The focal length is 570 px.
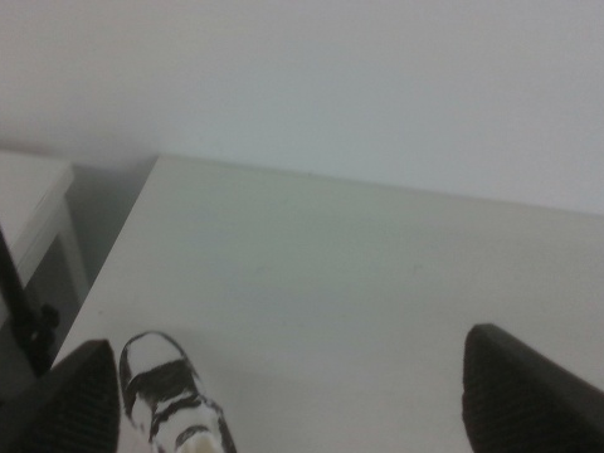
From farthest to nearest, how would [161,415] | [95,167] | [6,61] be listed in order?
[95,167], [6,61], [161,415]

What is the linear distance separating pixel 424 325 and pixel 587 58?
11.06 inches

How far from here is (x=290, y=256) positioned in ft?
1.84

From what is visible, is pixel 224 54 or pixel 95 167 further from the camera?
pixel 95 167

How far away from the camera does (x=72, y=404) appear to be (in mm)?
93

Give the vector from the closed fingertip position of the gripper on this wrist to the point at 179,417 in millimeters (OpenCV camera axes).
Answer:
(-75, 87, 232)

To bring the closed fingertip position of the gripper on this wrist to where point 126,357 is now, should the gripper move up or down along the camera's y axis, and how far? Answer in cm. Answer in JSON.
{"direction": "down", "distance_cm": 6.7}

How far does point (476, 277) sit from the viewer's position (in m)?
0.56

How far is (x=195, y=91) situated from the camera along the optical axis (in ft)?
1.89

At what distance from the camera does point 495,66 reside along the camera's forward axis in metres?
0.53

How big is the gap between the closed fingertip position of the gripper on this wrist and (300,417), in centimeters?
33.5

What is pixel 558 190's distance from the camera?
62.2 centimetres

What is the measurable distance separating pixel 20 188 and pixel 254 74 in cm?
27.5

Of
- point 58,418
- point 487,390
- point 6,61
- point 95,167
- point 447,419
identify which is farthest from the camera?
point 95,167

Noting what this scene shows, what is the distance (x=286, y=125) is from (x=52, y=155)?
0.923ft

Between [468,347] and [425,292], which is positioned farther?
[425,292]

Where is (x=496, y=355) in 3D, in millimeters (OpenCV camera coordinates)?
(35, 23, 105)

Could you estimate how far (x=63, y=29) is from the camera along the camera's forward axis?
545 millimetres

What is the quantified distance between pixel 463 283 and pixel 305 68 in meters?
0.26

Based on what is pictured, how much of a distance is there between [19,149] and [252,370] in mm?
402

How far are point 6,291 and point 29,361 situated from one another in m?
0.09

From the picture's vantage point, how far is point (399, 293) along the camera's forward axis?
538 millimetres

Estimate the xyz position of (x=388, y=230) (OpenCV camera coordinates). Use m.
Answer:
(0.090, 0.005, 0.603)

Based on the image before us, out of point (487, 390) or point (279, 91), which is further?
point (279, 91)

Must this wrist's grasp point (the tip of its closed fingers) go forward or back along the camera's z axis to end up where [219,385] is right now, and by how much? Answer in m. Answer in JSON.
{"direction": "forward", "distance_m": 0.328}

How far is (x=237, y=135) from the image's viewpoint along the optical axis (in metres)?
0.61

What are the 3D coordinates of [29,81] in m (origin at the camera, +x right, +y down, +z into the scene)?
(-0.285, -0.152, 0.587)
